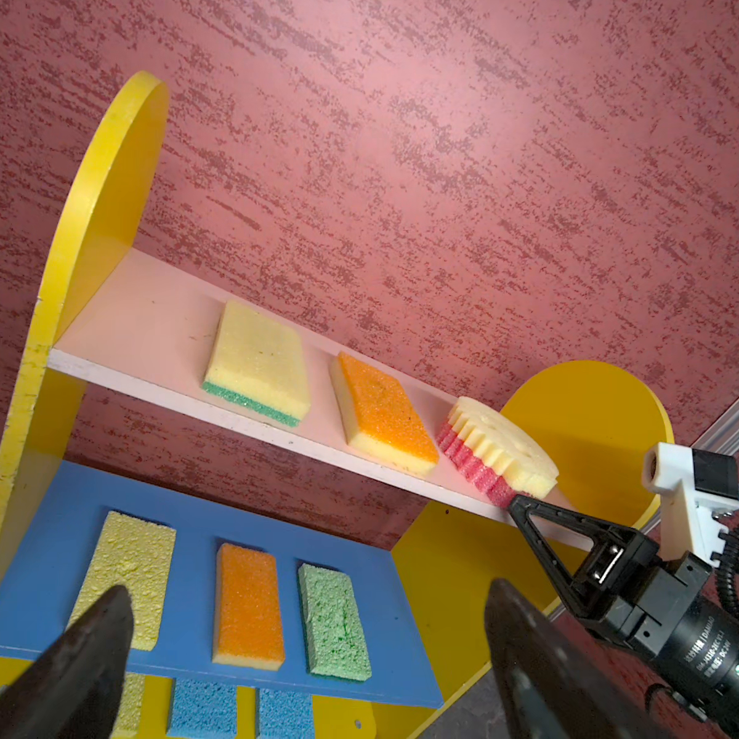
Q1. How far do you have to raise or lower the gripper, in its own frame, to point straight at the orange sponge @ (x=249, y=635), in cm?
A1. 32.6 cm down.

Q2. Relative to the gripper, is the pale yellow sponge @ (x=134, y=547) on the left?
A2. Yes.

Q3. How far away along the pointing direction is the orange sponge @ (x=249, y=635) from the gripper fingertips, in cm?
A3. 19.6 cm.

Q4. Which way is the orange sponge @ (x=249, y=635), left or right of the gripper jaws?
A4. Left.

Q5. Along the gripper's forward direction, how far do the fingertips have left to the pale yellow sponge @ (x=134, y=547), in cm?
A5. 24.5 cm.

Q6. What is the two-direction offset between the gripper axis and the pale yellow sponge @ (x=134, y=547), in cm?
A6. 18.2 cm left, then 26.6 cm down.

